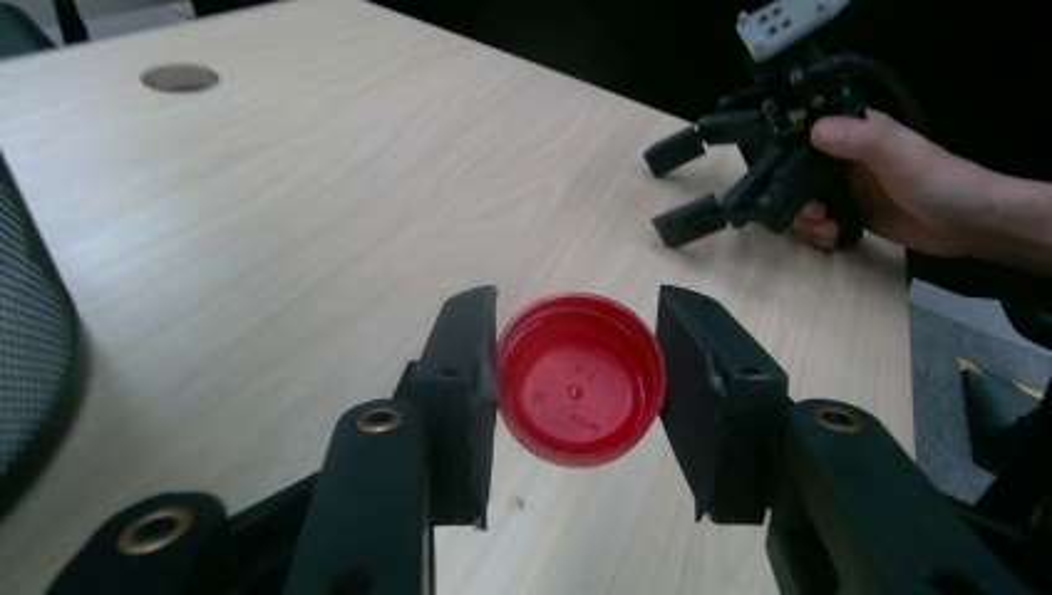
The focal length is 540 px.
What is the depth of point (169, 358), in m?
0.223
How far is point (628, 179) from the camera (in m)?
0.393
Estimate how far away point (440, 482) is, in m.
0.077
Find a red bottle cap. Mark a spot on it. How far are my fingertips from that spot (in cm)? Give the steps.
Where the fingertips would meet: at (572, 333), depth ≈ 11.4 cm
Red bottle cap: at (579, 353), depth ≈ 9.9 cm
Ahead = object depth - fingertip depth = 9.9 - 11.4 = -1.5 cm
Right of the fingertips ≈ 0.0 cm
Down from the fingertips ≈ 0.3 cm
Straight-line distance = sqrt(ahead^2 + right^2 + down^2) = sqrt((-1.5)^2 + 0.0^2 + 0.3^2) = 1.5 cm
